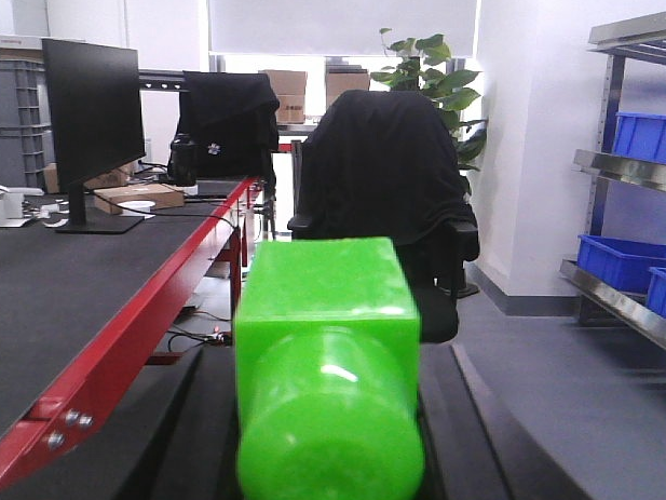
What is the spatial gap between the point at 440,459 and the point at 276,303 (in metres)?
0.035

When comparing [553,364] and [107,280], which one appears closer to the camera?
[107,280]

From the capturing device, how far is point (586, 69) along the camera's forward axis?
9.212ft

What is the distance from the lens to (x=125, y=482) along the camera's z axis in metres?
0.070

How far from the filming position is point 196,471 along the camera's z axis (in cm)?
8.1

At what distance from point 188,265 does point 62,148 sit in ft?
1.372

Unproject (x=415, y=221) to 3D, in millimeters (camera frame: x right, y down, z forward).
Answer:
(290, -99, 1897)

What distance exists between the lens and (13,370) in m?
0.680

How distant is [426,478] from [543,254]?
322.3 centimetres

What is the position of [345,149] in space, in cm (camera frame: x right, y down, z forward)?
(4.6, -35.9, 189.8)

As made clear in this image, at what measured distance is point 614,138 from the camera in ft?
8.883

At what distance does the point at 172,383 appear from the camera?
0.096 meters

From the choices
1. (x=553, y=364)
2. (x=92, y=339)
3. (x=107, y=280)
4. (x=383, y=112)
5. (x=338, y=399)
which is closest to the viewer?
(x=338, y=399)

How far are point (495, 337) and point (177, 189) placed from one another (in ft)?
6.125

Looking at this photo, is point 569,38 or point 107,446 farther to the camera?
point 569,38

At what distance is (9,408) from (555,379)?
7.738 feet

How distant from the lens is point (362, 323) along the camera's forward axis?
8.8 cm

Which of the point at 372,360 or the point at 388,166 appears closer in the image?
the point at 372,360

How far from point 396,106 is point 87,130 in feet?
3.347

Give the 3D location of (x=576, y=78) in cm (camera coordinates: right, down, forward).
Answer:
(127.3, -89.9, 281.4)

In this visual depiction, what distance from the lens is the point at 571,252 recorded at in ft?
10.061

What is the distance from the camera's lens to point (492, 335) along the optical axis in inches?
114.90

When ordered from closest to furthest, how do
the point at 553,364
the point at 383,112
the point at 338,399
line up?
the point at 338,399 → the point at 383,112 → the point at 553,364
